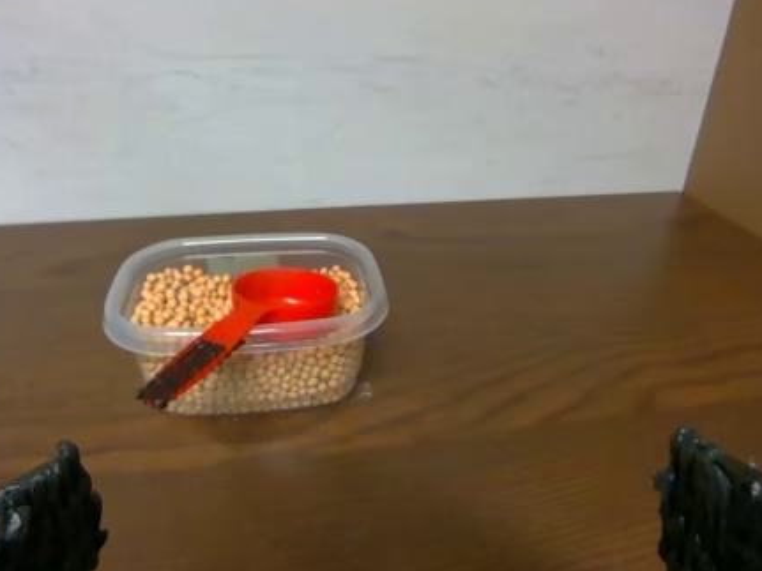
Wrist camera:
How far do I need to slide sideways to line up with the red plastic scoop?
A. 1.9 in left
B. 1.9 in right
A
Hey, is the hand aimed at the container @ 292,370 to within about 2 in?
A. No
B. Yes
A
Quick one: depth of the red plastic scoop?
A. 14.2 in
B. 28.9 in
A
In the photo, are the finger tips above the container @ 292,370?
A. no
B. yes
A
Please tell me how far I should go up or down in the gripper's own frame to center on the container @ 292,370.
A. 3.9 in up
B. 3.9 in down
B
